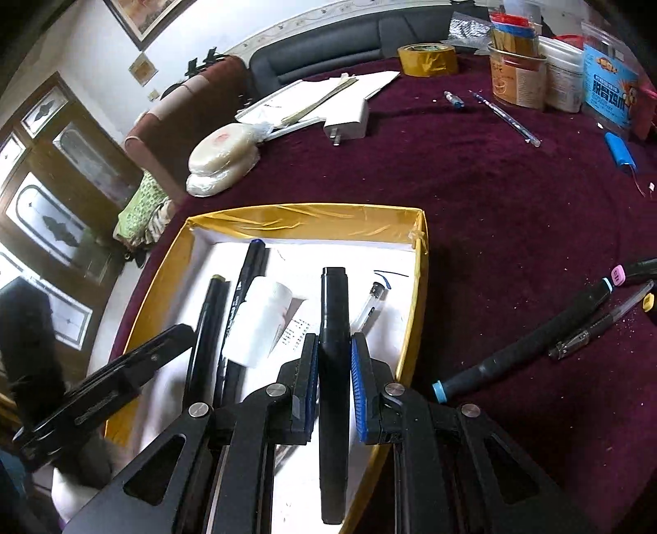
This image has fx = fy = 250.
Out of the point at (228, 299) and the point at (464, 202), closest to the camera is the point at (464, 202).
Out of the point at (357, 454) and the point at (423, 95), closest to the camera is the point at (357, 454).
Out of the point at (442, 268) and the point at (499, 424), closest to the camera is the point at (499, 424).
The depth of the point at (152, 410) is 17.7 centimeters.
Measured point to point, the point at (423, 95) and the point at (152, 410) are 50.8 centimeters apart.
